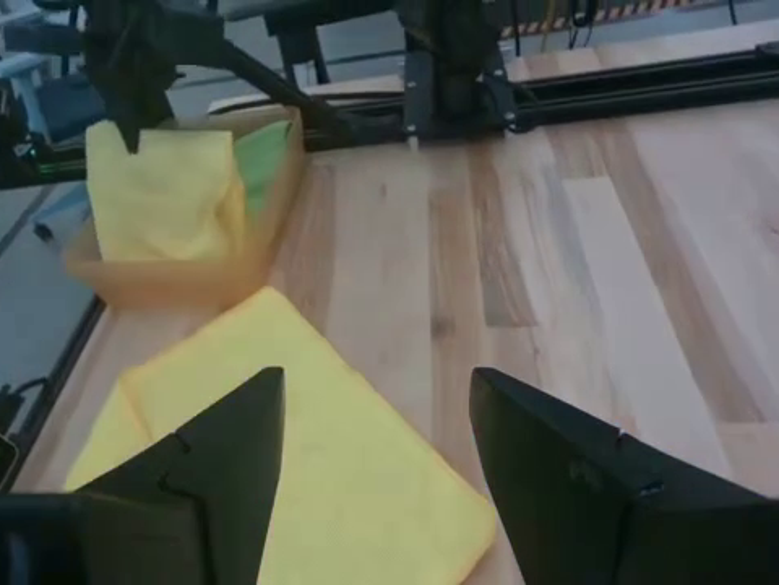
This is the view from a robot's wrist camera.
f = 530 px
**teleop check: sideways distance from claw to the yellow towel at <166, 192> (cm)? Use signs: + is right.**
-15.3

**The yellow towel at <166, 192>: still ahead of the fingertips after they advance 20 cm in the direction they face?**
Yes.

